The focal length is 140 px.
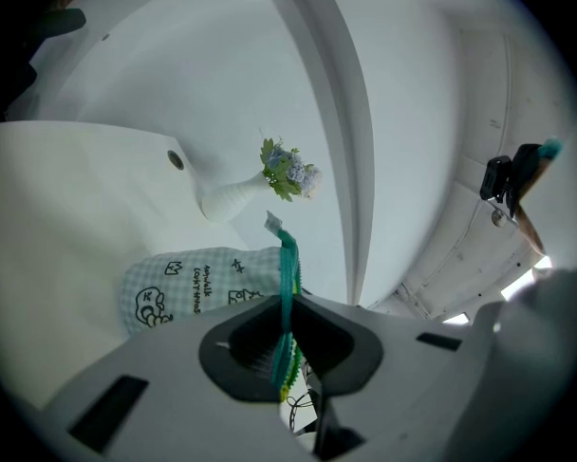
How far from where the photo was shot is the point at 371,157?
58.0 cm

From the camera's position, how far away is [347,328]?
0.060 meters

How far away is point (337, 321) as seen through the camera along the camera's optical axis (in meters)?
0.067

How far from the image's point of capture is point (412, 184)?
30.46 inches

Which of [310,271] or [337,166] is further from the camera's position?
[310,271]

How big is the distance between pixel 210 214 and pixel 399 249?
5.444ft

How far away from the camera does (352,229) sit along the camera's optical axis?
41.26 inches

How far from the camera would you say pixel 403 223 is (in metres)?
1.021

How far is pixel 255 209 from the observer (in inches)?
27.58

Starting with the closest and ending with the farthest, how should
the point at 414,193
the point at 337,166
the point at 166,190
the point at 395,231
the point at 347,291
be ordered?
the point at 166,190, the point at 337,166, the point at 414,193, the point at 395,231, the point at 347,291

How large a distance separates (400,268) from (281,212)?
2009 millimetres

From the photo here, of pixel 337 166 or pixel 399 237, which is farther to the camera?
pixel 399 237

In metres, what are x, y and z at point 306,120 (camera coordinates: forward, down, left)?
(0.520, -0.472, -0.079)

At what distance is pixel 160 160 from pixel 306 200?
0.654m

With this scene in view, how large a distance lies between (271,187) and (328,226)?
0.634m

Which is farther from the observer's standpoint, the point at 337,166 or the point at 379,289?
the point at 379,289

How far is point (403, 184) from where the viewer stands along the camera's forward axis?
0.741m

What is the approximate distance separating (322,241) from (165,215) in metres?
0.932

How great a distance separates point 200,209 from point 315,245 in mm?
807

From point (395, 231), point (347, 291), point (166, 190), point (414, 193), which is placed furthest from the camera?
point (347, 291)

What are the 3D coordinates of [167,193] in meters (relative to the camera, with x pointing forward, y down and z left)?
(0.243, -0.080, 0.257)

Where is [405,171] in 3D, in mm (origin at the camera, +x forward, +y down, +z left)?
(681, -350, -700)

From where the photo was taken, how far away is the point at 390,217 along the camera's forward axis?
89.3cm
